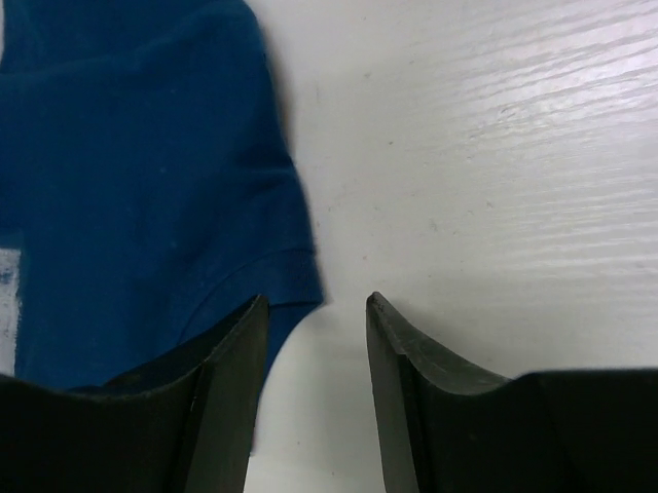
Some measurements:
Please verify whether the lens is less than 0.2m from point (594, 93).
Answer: Yes
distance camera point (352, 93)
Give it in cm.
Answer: Approximately 17.0cm
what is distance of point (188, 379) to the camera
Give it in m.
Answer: Approximately 0.074m
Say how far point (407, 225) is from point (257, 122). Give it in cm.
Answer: Approximately 7.8cm
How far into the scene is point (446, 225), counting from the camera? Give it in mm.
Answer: Approximately 157mm
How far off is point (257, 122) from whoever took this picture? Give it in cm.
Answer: Approximately 17.6cm
